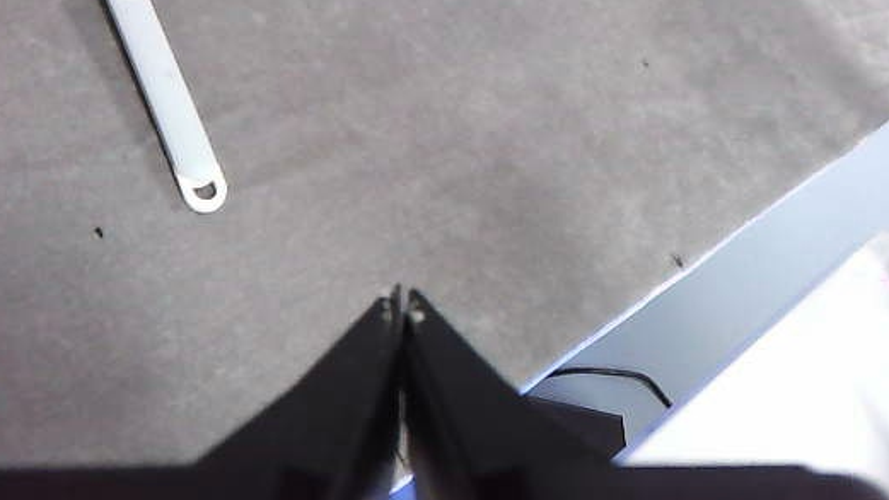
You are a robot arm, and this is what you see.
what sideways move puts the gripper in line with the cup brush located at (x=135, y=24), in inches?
5in to the left

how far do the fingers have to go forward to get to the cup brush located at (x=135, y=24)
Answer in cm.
26cm

